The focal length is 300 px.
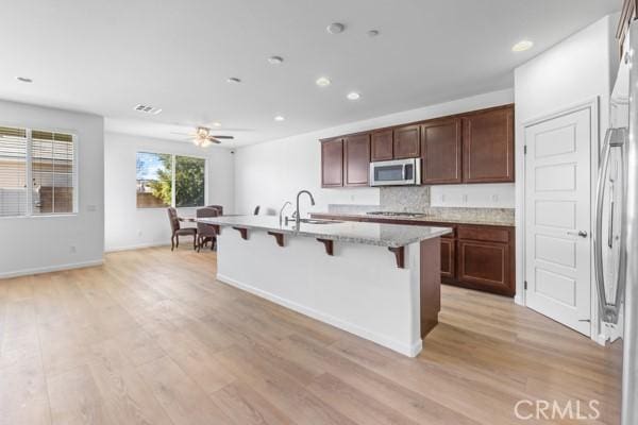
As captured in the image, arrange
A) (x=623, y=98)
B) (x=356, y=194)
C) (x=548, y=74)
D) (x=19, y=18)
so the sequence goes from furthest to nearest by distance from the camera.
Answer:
(x=356, y=194) → (x=548, y=74) → (x=19, y=18) → (x=623, y=98)

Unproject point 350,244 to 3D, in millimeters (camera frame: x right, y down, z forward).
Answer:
(279, 288, 2645)

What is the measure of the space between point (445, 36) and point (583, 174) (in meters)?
1.73

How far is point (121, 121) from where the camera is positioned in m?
5.74

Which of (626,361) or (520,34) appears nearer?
(626,361)

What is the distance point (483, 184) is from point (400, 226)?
220 cm

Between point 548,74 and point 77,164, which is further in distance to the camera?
point 77,164

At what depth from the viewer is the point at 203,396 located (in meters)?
1.81

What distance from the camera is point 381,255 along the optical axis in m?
2.43

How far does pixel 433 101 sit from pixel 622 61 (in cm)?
296

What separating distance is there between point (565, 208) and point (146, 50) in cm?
431

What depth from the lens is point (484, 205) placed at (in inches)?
169

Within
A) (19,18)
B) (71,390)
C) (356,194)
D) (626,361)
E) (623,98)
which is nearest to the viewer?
(626,361)

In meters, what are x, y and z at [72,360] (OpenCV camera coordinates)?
(-1.84, 1.11, 2.23)

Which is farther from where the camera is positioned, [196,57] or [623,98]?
[196,57]

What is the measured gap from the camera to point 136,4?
7.33 feet

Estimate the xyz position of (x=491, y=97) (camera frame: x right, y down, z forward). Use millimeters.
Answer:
(2439, -1628, 4203)

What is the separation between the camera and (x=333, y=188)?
6180 millimetres

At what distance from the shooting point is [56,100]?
4.46 m

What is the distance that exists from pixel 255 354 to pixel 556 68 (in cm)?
379

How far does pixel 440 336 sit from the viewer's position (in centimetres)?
259

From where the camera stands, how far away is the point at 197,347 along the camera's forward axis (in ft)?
7.89

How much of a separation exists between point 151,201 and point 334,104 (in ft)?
17.7
